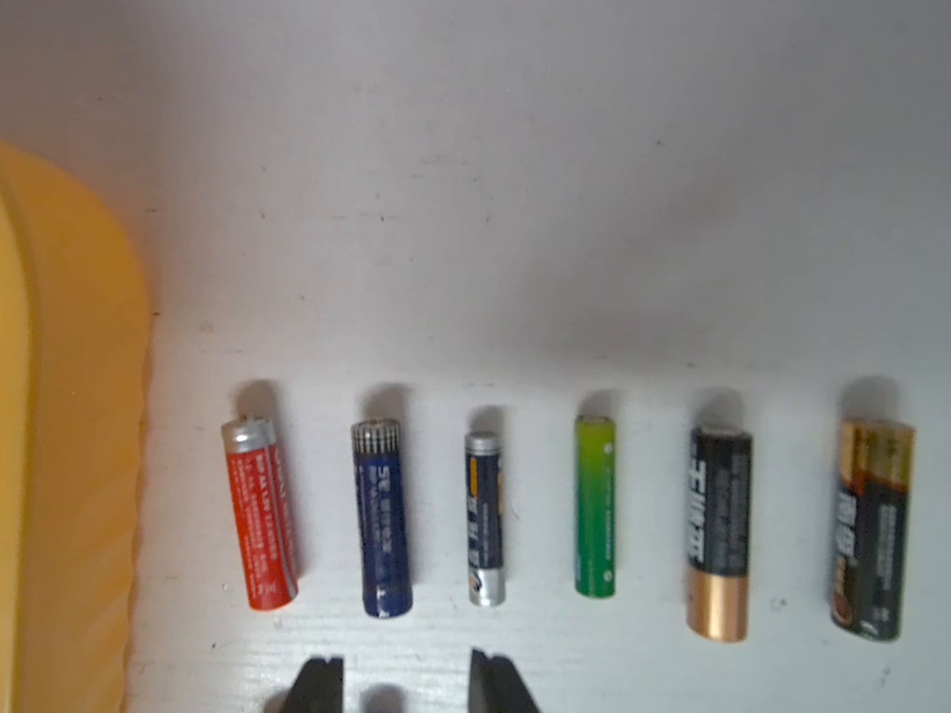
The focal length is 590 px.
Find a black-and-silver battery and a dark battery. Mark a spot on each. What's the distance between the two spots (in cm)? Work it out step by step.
Black-and-silver battery: pixel (482, 447), depth ≈ 15.1 cm
Dark battery: pixel (877, 444), depth ≈ 14.0 cm
Difference in the image plane ≈ 9.1 cm
Depth difference = 15.1 - 14.0 = 1.1 cm
Distance = √(difference in the image plane² + depth difference²) = √(9.1² + 1.1²) = 9.2 cm
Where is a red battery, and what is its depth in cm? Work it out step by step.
Position in the image: (248, 436)
Edges: (247, 416), (277, 607)
Apparent span = √((277 - 247)² + (607 - 416)²) = 193 px
Physical span ≈ 4.7 cm
Distance = focal length · physical span / apparent span = 590 · 4.7 / 193 = 14.4 cm
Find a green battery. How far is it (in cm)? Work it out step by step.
Position in the image: (595, 429)
Edges: (595, 416), (595, 597)
Apparent span = 597 - 416 = 181 px
Physical span ≈ 4.3 cm
Distance = focal length · physical span / apparent span = 590 · 4.3 / 181 = 14.0 cm
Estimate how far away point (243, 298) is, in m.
0.164
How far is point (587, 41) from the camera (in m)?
0.152
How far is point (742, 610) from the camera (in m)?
0.146
